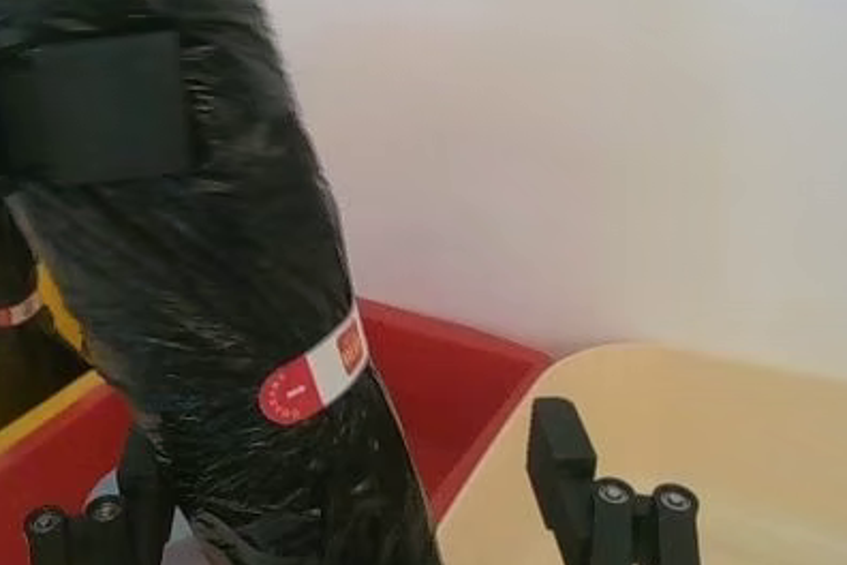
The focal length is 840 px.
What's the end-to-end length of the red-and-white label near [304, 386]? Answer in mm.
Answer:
21 millimeters
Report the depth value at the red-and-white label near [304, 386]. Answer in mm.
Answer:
135 millimeters
